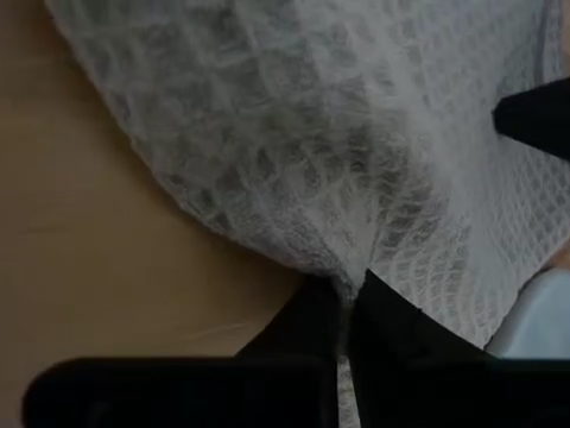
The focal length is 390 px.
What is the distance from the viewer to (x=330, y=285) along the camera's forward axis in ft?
0.287

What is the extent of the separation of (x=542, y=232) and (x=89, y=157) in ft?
0.688

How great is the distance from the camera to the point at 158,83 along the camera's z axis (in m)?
0.080

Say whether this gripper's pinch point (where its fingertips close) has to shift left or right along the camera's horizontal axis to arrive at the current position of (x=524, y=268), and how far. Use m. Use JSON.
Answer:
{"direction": "right", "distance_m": 0.109}

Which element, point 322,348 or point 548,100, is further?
point 548,100

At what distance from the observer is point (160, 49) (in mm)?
77

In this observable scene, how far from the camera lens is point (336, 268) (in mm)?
90

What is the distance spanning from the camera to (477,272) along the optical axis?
160 mm

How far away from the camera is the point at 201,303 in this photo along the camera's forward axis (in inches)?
4.08

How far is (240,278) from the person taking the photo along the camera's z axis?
109 millimetres

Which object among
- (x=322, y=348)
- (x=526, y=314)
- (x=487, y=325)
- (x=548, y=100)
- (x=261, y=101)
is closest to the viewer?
(x=322, y=348)

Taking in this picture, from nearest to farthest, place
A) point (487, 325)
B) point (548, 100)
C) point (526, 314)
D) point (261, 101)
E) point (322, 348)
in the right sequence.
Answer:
1. point (322, 348)
2. point (261, 101)
3. point (548, 100)
4. point (487, 325)
5. point (526, 314)

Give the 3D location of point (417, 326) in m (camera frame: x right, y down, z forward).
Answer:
(0.023, 0.020, 0.066)

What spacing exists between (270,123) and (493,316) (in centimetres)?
15.2

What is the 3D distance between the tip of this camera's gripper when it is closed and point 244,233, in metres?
0.033

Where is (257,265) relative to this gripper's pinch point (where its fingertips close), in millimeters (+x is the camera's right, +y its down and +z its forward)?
(-24, -5, 3)

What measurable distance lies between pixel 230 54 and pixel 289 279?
0.067 meters

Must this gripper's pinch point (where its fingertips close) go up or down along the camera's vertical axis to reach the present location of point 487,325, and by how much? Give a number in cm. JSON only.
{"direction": "down", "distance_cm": 3.2}

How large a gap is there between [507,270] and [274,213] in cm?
14.6

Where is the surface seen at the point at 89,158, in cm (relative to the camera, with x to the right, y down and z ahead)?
(-4.2, -1.2, 8.5)

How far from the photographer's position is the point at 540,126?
140 mm

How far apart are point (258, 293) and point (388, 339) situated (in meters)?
0.056

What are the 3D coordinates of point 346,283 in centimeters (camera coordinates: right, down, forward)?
(1.4, 1.6, 8.7)

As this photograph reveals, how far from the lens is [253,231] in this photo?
0.093 m

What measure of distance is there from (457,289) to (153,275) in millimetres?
118

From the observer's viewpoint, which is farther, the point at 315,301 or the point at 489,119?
the point at 489,119

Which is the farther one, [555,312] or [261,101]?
[555,312]
